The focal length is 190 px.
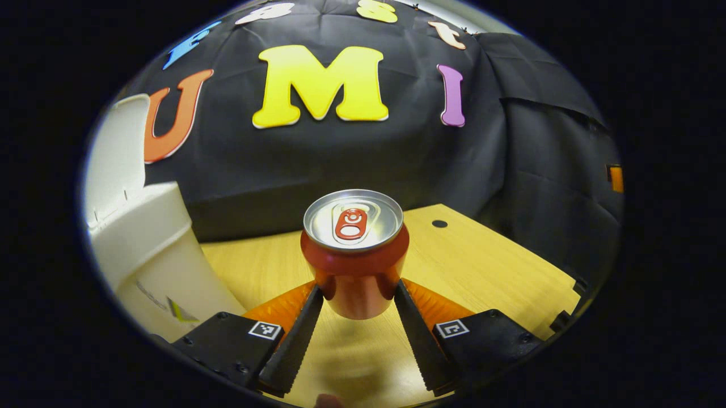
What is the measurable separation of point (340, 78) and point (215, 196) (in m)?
0.457

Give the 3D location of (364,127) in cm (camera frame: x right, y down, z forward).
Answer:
(1.0, -23.7, 42.2)

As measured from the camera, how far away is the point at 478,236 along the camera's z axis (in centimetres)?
44.0

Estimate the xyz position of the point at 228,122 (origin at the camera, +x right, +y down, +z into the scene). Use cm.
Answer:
(-31.0, -23.1, 29.0)

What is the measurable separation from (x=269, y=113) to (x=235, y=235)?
38.7cm

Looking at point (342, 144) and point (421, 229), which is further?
point (421, 229)

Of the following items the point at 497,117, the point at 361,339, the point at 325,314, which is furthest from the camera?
the point at 497,117

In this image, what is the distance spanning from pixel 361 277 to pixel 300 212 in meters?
0.428

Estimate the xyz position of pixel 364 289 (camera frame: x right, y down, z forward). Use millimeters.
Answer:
(2, 49, 88)

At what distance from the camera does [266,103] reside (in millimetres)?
310

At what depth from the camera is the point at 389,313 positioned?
0.252 m

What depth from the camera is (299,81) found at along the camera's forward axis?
31.4 cm

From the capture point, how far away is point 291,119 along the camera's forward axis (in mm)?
350

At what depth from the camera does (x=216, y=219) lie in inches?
14.67

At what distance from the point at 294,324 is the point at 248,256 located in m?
0.405

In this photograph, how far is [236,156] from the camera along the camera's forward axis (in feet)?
1.090

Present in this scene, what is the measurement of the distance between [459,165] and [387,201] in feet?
2.114

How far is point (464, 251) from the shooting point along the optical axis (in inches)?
15.15

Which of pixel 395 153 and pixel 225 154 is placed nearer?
pixel 225 154

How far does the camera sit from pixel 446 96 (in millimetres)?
456

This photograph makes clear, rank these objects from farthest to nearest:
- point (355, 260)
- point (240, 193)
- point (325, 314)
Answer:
1. point (240, 193)
2. point (325, 314)
3. point (355, 260)

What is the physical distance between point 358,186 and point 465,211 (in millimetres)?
488

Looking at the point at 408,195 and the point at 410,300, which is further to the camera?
the point at 408,195
